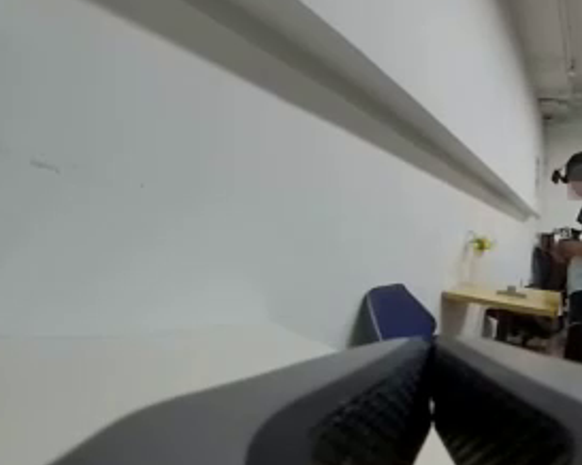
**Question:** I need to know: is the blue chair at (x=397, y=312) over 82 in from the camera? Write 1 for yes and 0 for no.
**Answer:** 0

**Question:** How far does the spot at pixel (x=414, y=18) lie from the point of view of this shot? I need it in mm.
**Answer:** 888 mm.

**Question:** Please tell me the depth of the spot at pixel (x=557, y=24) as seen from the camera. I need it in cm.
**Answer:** 179.7 cm.

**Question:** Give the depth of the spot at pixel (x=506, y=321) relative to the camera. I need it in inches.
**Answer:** 60.8 in.

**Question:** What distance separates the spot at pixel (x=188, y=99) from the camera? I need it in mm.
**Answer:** 660 mm.

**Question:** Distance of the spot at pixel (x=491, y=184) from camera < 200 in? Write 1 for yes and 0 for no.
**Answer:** 1

